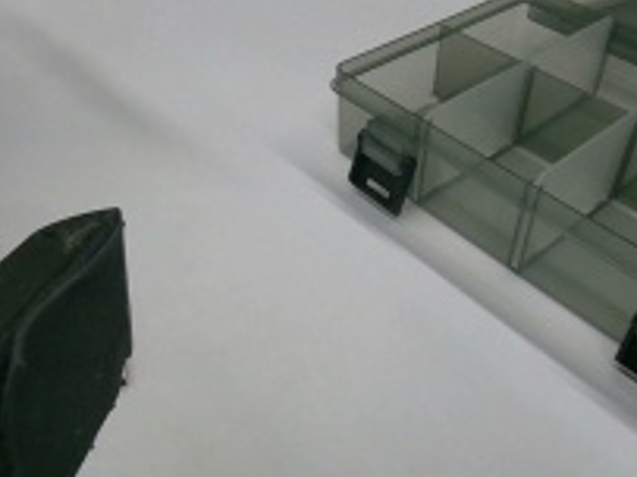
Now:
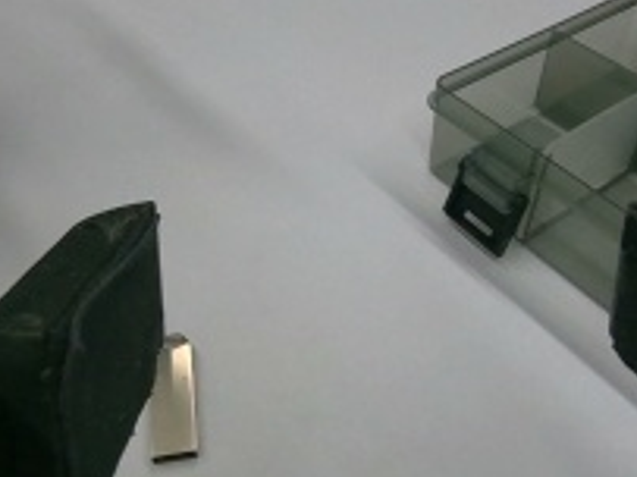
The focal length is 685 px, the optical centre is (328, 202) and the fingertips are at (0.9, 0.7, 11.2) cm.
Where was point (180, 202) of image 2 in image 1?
[115, 187]
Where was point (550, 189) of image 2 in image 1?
[438, 153]
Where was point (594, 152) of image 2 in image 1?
[475, 121]
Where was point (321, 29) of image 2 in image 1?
[244, 37]
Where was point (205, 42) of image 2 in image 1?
[139, 52]
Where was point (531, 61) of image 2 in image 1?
[425, 52]
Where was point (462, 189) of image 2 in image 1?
[363, 159]
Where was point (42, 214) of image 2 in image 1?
out of view
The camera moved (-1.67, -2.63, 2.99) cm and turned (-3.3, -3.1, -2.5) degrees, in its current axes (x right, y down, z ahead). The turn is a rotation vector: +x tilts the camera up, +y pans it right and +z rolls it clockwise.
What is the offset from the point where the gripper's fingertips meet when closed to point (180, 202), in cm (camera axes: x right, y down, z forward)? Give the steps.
Same point in image 1: (115, 187)
Lens distortion: small
Without the rotation = (115, 187) rotated by (3.3, 3.1, 2.5) degrees = (156, 140)
Parallax in y = 140 - 202 = -62 px
Pixels from centre = 140 - 202 = -62 px
Depth = (focal length × move down - pixels from centre × move ahead) / parallax = (685 × (-2.63) - (-62) × 2.99) / (-62) = (-1801.55 - (-185.38)) / (-62) = -1616.17 / (-62) = 26.1 cm
Right of the camera = (x - centre x) × depth / focal length = (180 - 328) × 26.1 / 685 = -5.6 cm
Down from the camera = (y - centre y) × depth / focal length = (202 - 202) × 26.1 / 685 = 0.0 cm
From the fingertips = (right, down, depth) - fingertips = (-5.6, 0.0, 26.1) - (0.9, 0.7, 11.2) = (-6.5, -0.7, 14.9) cm
Between the fingers? no
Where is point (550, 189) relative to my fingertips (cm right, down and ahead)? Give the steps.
Same point in image 1: (438, 153)
Lens distortion: small
Without the rotation = (438, 153) rotated by (3.3, 3.1, 2.5) degrees = (480, 118)
Parallax in y = 118 - 189 = -71 px
Pixels from centre = 118 - 202 = -84 px
Depth = (focal length × move down - pixels from centre × move ahead) / parallax = (685 × (-2.63) - (-84) × 2.99) / (-71) = (-1801.55 - (-251.16)) / (-71) = -1550.39 / (-71) = 21.8 cm
Right of the camera = (x - centre x) × depth / focal length = (550 - 328) × 21.8 / 685 = 7.1 cm
Down from the camera = (y - centre y) × depth / focal length = (189 - 202) × 21.8 / 685 = -0.4 cm
From the fingertips = (right, down, depth) - fingertips = (7.1, -0.4, 21.8) - (0.9, 0.7, 11.2) = (6.2, -1.1, 10.6) cm
Between the fingers? no
